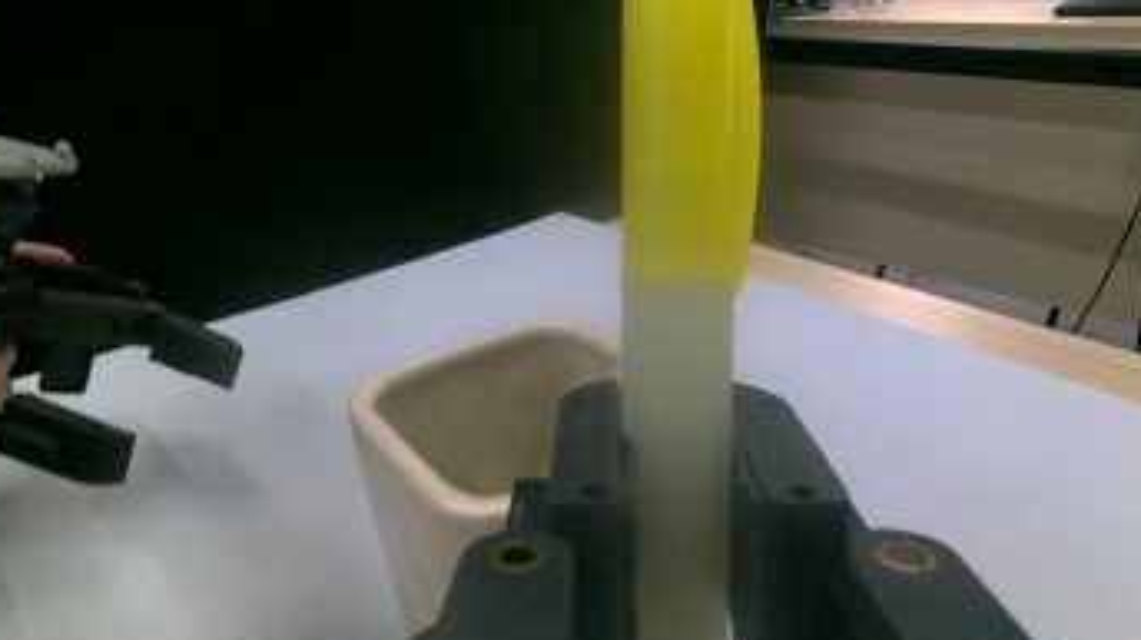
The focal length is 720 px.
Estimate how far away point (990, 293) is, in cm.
145.5
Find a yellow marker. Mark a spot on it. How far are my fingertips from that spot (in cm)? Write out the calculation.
Where the fingertips would meet: pixel (659, 439), depth ≈ 11.2 cm
Yellow marker: pixel (688, 38), depth ≈ 8.5 cm
Forward = object depth - fingertip depth = 8.5 - 11.2 = -2.7 cm
Right of the fingertips ≈ 0.1 cm
Down from the fingertips ≈ -4.9 cm
Straight-line distance = √(forward² + right² + down²) = √((-2.7)² + 0.1² + (-4.9)²) = 5.6 cm
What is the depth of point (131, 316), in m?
0.321
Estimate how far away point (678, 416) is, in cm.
8.9
